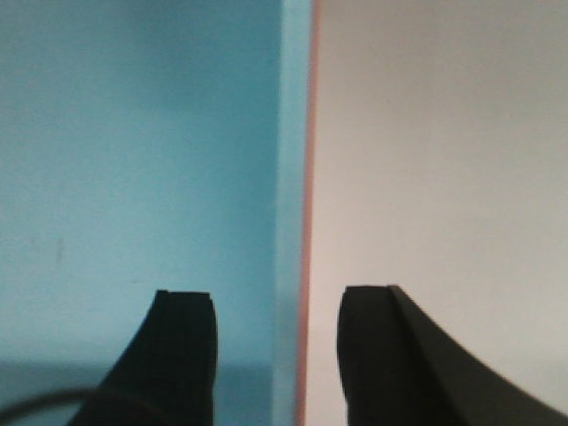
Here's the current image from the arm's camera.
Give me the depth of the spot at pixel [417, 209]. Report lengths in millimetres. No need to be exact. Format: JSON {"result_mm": 210}
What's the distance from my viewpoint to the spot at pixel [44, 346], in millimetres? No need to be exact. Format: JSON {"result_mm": 216}
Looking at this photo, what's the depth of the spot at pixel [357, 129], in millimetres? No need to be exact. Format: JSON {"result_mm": 204}
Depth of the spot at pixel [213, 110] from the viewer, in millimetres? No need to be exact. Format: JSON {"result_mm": 183}
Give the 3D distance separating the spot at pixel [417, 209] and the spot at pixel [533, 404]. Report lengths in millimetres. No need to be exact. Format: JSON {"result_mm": 142}
